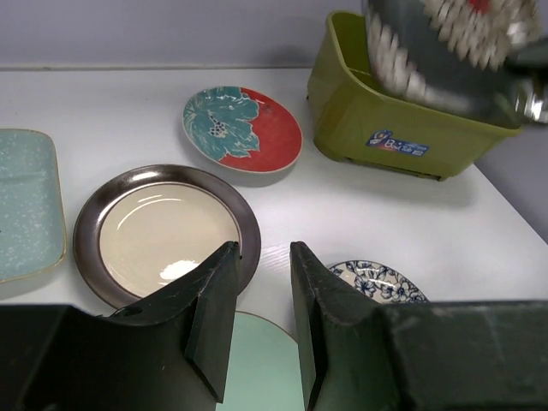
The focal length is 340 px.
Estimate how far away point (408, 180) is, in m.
0.676
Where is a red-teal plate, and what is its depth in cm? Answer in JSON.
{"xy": [236, 126], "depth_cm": 59.5}
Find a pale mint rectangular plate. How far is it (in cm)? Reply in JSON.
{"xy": [32, 233], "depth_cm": 38.1}
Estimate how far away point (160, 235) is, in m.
0.433
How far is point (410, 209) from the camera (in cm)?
62.5
